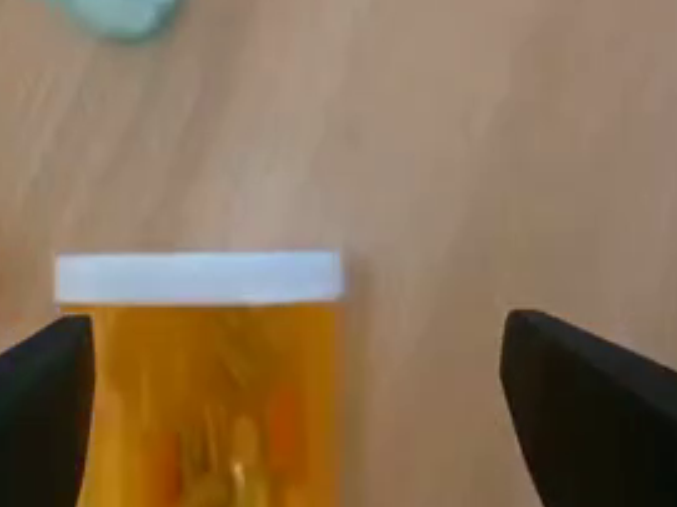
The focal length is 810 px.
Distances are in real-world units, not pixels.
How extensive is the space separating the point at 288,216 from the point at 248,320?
0.071ft

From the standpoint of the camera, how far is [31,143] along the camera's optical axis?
153 millimetres

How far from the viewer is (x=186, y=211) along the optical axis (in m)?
0.150

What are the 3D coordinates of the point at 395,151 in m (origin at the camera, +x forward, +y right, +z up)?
(0.148, 0.010, 0.019)

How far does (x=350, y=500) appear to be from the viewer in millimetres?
145

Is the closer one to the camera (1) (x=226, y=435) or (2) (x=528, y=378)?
(2) (x=528, y=378)

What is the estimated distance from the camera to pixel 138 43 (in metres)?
0.153

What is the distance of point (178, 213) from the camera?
0.493 ft

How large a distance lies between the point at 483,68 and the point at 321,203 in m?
0.037

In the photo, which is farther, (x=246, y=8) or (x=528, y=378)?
(x=246, y=8)

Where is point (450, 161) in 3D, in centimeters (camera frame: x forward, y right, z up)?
(14.7, 1.9, 1.7)

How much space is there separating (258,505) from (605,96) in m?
0.092

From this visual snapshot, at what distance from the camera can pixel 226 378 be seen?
13.9 cm

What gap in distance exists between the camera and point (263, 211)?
0.488 ft

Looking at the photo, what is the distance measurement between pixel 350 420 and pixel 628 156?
0.066m

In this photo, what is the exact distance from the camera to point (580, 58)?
14.6cm

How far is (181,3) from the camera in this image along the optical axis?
6.01 inches

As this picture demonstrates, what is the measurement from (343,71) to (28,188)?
6.5cm

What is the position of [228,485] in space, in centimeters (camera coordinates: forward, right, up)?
(13.8, -1.9, -3.9)

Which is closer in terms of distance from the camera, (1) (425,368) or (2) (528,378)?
(2) (528,378)
